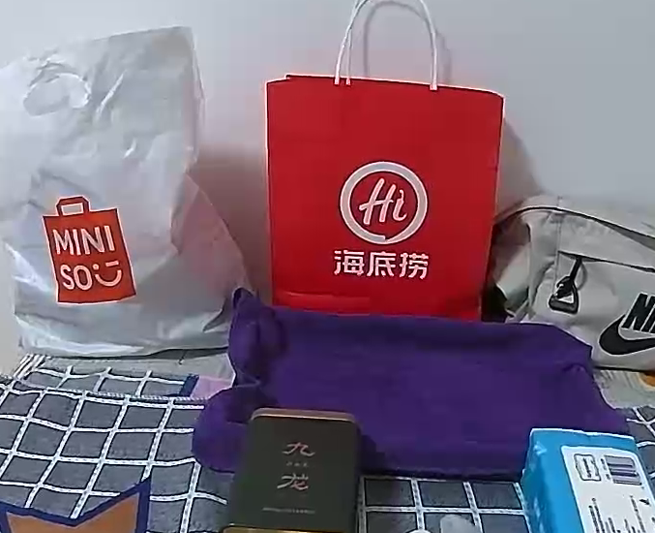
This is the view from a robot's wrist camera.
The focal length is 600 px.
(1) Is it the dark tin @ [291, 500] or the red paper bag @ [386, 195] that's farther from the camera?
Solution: The red paper bag
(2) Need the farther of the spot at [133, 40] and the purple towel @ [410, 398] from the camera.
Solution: The purple towel @ [410, 398]
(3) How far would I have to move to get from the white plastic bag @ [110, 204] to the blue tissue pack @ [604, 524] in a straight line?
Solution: 460 mm
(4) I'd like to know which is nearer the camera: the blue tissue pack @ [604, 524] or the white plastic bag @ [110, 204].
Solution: The blue tissue pack
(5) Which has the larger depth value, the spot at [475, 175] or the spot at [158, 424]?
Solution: The spot at [475, 175]
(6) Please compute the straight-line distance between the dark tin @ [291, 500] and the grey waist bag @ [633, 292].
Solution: 455 mm
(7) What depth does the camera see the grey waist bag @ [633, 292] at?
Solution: 589 mm
